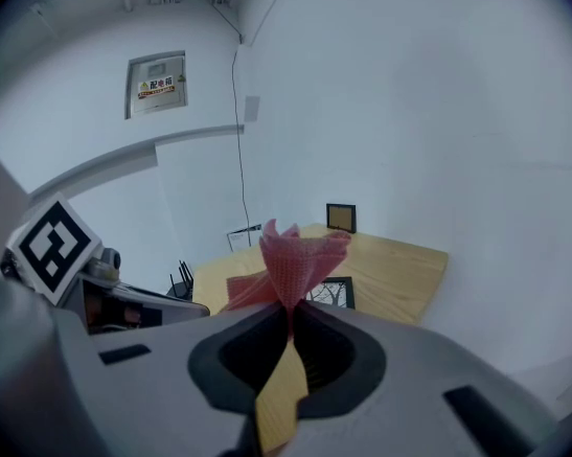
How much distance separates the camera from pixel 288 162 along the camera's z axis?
2.771 feet

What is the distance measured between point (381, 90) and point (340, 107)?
0.166 m

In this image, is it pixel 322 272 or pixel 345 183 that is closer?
pixel 322 272

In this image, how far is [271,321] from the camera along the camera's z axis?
8.2 centimetres

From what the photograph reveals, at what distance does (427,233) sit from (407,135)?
10.85 inches

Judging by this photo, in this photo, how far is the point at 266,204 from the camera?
4.037 feet

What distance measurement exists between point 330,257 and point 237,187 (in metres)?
1.187

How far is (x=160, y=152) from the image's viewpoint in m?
0.869

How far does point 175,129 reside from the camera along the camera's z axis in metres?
0.845

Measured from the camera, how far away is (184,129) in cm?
87.5

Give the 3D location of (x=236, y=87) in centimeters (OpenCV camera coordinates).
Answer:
(-38.9, -109.5, 94.3)

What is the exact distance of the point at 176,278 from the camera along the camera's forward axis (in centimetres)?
110.1

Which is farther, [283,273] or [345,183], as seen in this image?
[345,183]

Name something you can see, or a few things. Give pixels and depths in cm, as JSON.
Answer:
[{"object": "crumpled pink cloth", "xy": [294, 257], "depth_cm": 9.5}]

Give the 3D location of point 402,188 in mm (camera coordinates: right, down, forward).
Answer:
(334, -113, 384)

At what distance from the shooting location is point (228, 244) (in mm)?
1209

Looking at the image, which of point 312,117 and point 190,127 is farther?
point 190,127

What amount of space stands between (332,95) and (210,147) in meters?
0.923
